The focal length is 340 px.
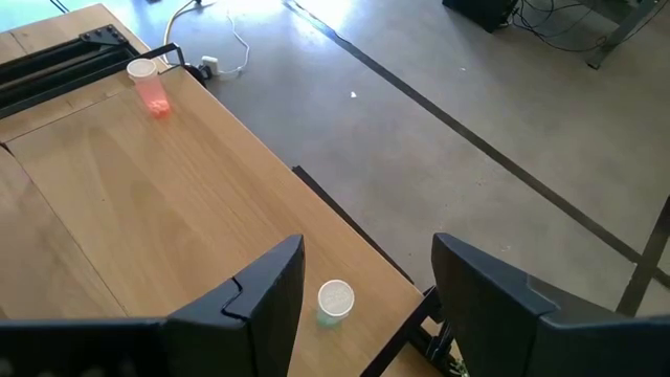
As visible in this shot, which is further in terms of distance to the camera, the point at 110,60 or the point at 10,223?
the point at 110,60

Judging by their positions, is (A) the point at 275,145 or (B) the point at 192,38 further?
(B) the point at 192,38

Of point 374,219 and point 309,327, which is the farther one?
point 374,219

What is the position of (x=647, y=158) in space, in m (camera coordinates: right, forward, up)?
(1.819, 2.002, 0.182)

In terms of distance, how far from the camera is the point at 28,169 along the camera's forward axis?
326mm

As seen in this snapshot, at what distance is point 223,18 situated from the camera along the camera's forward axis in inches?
80.14

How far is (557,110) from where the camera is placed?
81.68 inches

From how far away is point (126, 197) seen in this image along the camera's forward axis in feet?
1.067

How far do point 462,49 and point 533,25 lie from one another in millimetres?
728

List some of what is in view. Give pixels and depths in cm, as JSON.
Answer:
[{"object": "teal bottle", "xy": [334, 302], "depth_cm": 24.5}]

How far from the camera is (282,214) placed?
343mm

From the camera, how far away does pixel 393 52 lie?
6.904ft

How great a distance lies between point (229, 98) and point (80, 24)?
1.096 m

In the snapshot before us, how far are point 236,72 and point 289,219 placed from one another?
169.4cm

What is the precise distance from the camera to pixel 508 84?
6.961ft

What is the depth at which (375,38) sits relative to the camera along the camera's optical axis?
2150 mm

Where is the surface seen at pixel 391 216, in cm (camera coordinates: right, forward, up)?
(21.7, 151.5, -12.1)

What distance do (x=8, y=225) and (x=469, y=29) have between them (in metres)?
2.637
